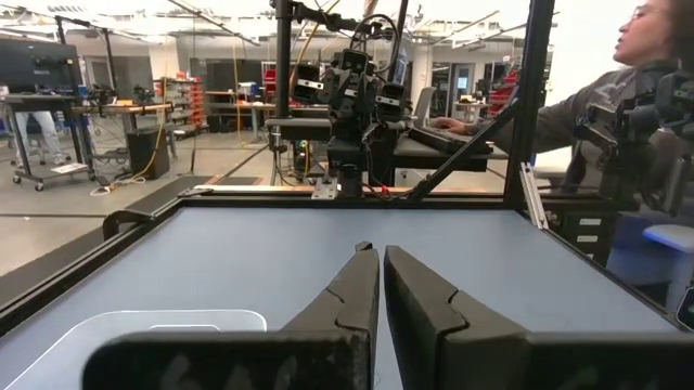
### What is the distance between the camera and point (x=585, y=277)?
Approx. 0.49 meters

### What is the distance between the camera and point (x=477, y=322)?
Approx. 0.06 meters

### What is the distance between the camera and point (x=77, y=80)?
Approx. 3.54 meters

